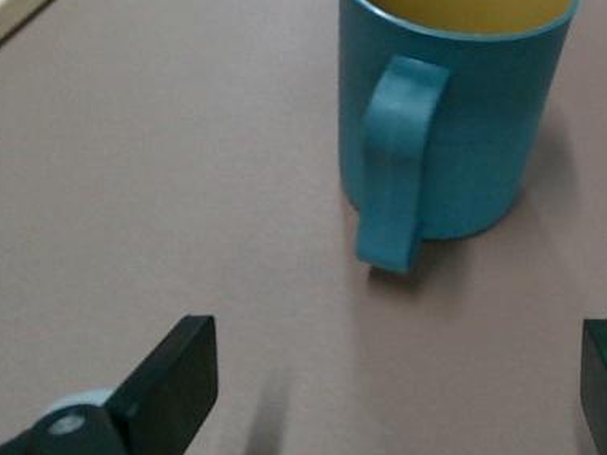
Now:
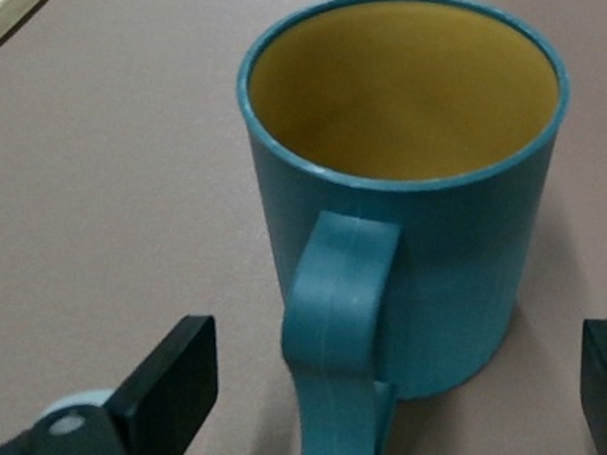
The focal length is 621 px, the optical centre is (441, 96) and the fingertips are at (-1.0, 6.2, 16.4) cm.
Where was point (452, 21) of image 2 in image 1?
out of view
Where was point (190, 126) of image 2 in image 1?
[259, 34]
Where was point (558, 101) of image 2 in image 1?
[571, 3]
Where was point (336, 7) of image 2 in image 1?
out of view
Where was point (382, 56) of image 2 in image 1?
out of view
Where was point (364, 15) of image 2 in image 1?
out of view
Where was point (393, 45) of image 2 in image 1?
out of view
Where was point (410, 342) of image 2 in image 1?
[441, 179]
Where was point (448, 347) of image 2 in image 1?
[468, 194]
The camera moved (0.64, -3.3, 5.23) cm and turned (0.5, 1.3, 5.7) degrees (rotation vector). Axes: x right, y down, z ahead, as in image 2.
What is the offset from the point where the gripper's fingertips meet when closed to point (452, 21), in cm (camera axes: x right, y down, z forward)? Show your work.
In image 1: out of view, so can't triangulate
Depth ≈ 18.2 cm
Right of the camera = (x - centre x) * depth / focal length = (452 - 441) * 18.2 / 621 = 0.3 cm
Down from the camera = (y - centre y) * depth / focal length = (21 - 96) * 18.2 / 621 = -2.2 cm
Offset = (right, down, depth) - fingertips = (0.3, -2.2, 18.2) - (-1.0, 6.2, 16.4) = (1.3, -8.4, 1.8) cm
Between the fingers? no
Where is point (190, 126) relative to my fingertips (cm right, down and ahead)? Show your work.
In image 1: (259, 34)
Lens distortion: small
Corrected for the turn = (259, 34) rotated by (-0.5, -1.3, -5.7) degrees = (239, 58)
Parallax in y = 58 - 126 = -68 px
Pixels from centre = 58 - 96 = -38 px
Depth = (focal length * move down - pixels from centre * move ahead) / parallax = (621 * (-3.3) - (-38) * 5.23) / (-68) = (-2049.3 - (-198.74)) / (-68) = -1850.56 / (-68) = 27.2 cm
Right of the camera = (x - centre x) * depth / focal length = (190 - 441) * 27.2 / 621 = -11.0 cm
Down from the camera = (y - centre y) * depth / focal length = (126 - 96) * 27.2 / 621 = 1.3 cm
Offset = (right, down, depth) - fingertips = (-11.0, 1.3, 27.2) - (-1.0, 6.2, 16.4) = (-10.0, -4.9, 10.8) cm
Between the fingers? no
